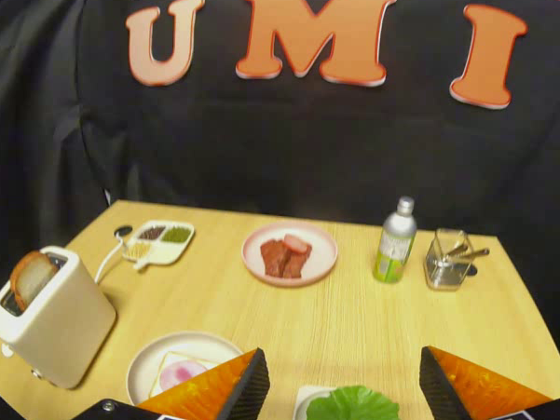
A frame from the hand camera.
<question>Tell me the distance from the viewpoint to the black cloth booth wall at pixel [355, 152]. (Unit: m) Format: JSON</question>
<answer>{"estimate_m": 0.713}</answer>
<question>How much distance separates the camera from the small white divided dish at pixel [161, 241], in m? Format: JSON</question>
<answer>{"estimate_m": 0.686}</answer>
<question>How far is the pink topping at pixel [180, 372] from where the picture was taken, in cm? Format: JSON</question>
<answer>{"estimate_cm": 36.0}</answer>
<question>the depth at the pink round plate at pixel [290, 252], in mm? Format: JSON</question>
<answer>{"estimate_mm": 610}</answer>
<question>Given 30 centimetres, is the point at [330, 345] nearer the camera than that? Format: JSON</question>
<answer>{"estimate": false}</answer>
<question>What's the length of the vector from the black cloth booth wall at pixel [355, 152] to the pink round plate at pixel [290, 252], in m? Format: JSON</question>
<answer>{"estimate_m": 0.323}</answer>
